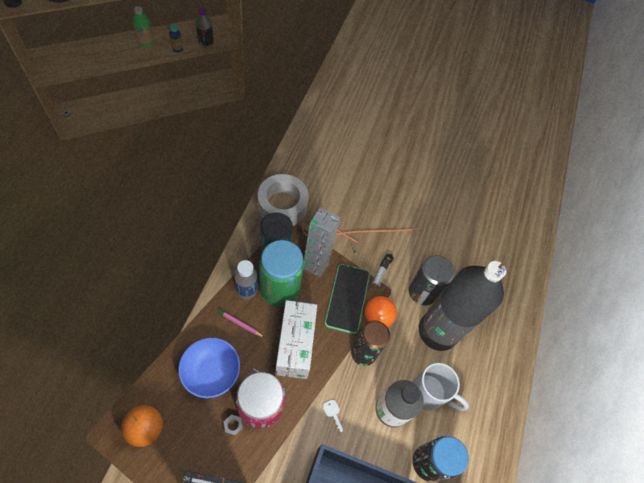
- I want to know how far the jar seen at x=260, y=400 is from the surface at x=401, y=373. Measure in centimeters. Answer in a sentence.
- The straight-line distance between the jar seen at x=260, y=400 and the surface at x=401, y=373 is 31cm.
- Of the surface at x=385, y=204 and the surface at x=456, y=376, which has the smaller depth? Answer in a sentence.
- Measured from the camera, the closer of the surface at x=385, y=204 and the surface at x=456, y=376 is the surface at x=456, y=376.
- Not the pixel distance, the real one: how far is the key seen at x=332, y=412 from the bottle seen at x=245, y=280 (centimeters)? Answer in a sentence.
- The 3D distance between the key seen at x=332, y=412 and the bottle seen at x=245, y=280 comes to 30cm.
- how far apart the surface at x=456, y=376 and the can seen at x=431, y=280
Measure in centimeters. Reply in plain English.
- Straight-line distance, the surface at x=456, y=376 to the can seen at x=431, y=280: 19cm.
